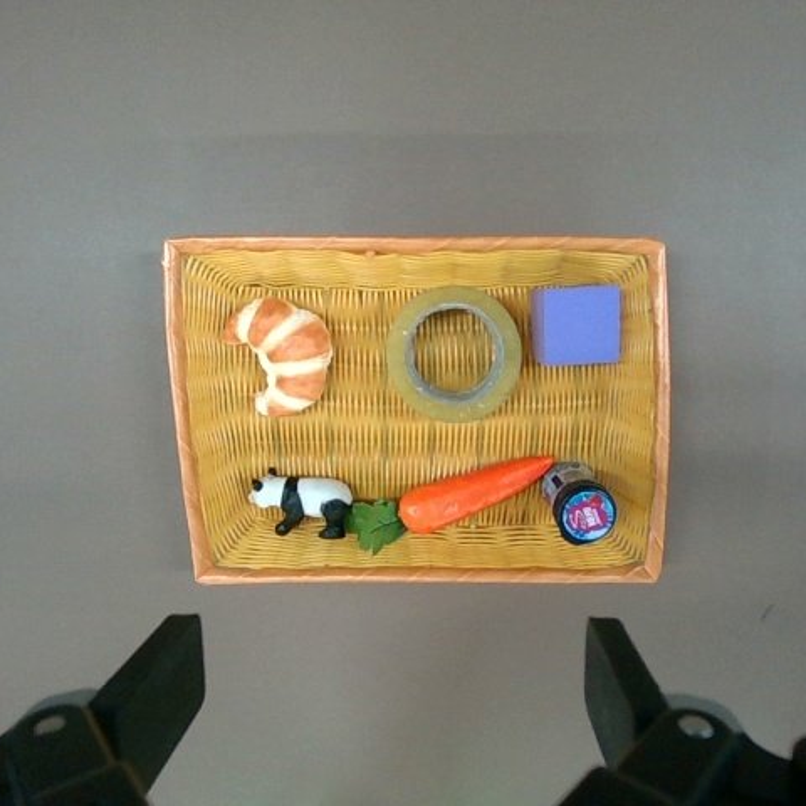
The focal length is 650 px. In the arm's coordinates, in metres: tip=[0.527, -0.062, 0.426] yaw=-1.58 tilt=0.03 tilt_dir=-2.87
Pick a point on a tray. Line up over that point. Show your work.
Tray: at (430, 576)
Going straight down, the gripper lands at: (420, 423)
Gap right in the picture ≈ 0.007 m
Gap up in the picture ≈ -0.122 m
Picture right, in the arm's axes = (cos(yaw), sin(yaw)) = (cos(-1.58), sin(-1.58)) = (-0.009, -1.000)
Picture up, in the arm's axes = (-sin(yaw), cos(yaw)) = (1.000, -0.009)
Move = gap right * picture right + gap up * picture up = 0.007 * (-0.009, -1.000) + (-0.122) * (1.000, -0.009) = (-0.122, -0.006) m
Target = tip + move = (0.527, -0.062) + (-0.122, -0.006) = (0.405, -0.068) m
Length of the move = sqrt((-0.122)^2 + (-0.006)^2) = 0.122 m
Lined up before the move (within 0.02 m)? 0.122 >= 0.02, so no
